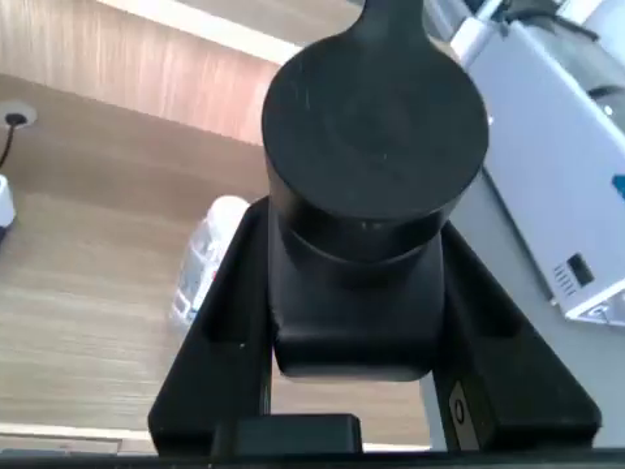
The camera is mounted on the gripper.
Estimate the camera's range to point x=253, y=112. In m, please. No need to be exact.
Looks like 0.68 meters.

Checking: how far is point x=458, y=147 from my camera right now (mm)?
It's roughly 63 millimeters from the lens.

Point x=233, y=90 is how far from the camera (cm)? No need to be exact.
64 centimeters from the camera.

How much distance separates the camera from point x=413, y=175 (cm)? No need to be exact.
Maybe 6 centimeters.

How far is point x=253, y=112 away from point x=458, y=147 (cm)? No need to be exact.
Approximately 66 centimeters.

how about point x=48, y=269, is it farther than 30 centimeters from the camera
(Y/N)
Y

